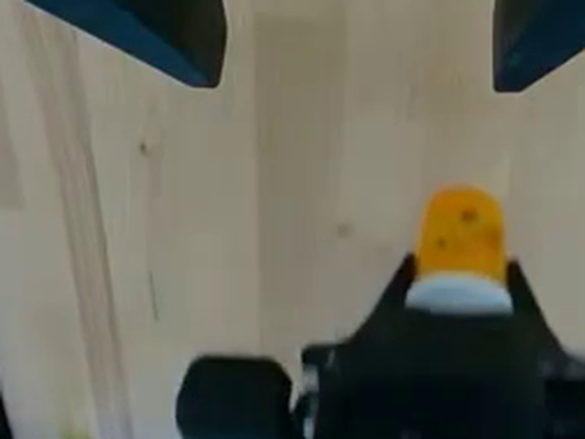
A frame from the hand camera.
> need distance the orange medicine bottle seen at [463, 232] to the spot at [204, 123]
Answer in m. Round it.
0.17 m
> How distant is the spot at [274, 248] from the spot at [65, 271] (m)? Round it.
0.14 m
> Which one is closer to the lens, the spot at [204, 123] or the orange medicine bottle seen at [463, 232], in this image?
the orange medicine bottle seen at [463, 232]
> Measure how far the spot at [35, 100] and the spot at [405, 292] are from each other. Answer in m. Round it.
0.25 m
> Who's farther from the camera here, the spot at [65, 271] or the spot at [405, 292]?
the spot at [65, 271]
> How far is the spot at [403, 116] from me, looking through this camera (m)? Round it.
0.39 m
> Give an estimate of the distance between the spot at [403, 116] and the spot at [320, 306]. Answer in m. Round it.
0.14 m
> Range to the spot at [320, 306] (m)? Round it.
0.48 m
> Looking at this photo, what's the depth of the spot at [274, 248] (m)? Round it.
0.46 m
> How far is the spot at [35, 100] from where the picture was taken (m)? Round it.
0.44 m
